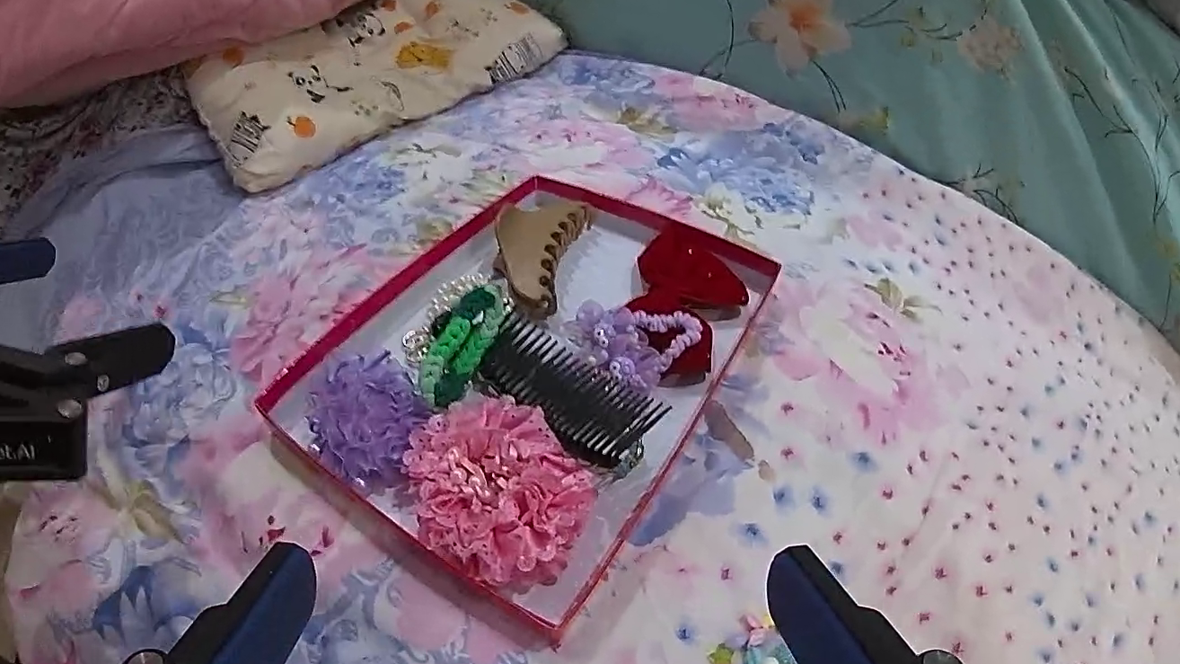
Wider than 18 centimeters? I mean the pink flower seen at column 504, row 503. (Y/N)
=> N
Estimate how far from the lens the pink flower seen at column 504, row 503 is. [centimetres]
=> 24.2
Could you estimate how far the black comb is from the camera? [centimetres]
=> 27.5
